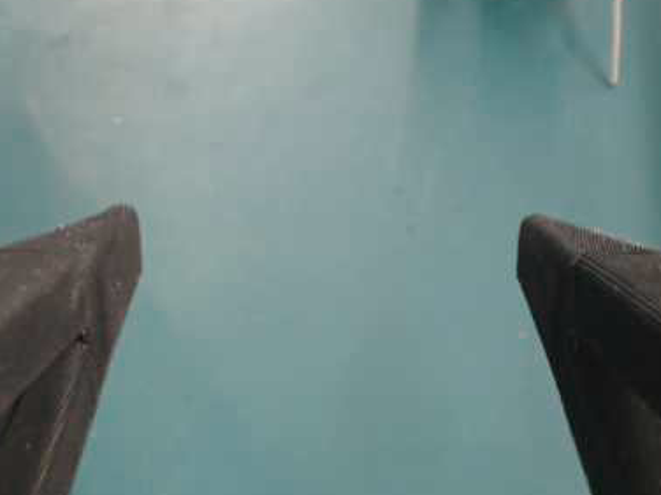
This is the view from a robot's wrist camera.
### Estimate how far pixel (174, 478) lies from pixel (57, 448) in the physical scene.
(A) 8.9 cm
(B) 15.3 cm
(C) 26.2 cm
B

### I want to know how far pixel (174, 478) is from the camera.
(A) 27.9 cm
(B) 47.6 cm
A

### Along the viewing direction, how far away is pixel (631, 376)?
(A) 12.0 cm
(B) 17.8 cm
A

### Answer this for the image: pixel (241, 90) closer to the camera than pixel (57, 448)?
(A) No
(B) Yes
A

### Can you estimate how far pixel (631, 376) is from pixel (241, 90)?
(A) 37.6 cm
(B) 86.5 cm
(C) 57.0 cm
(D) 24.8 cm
D

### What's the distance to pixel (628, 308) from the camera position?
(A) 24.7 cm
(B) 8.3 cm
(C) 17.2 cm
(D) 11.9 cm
D

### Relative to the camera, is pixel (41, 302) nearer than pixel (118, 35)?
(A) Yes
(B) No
A

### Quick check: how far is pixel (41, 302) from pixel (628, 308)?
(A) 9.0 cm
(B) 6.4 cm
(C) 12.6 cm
B

